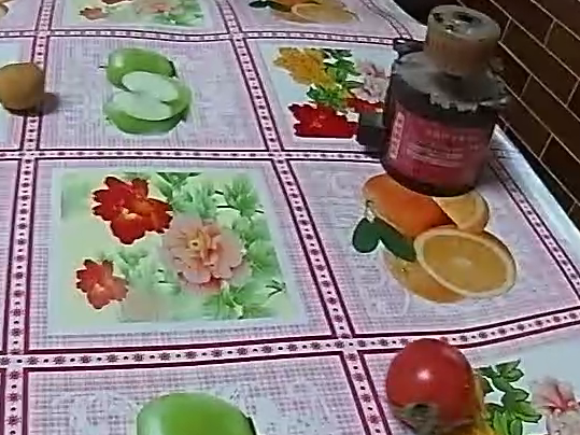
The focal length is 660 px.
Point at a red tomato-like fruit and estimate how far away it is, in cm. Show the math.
Pixel: (430, 382)
Edge pixels: (410, 344), (452, 429)
Size in the image = √((452 − 410)² + (429 − 344)²) = 95 px
Physical size ≈ 3.3 cm
Depth = focal length × physical size / size in the image = 660 × 3.3 / 95 = 22.9 cm
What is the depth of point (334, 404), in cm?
23.2
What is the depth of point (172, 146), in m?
0.326
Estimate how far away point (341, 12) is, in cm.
45.7
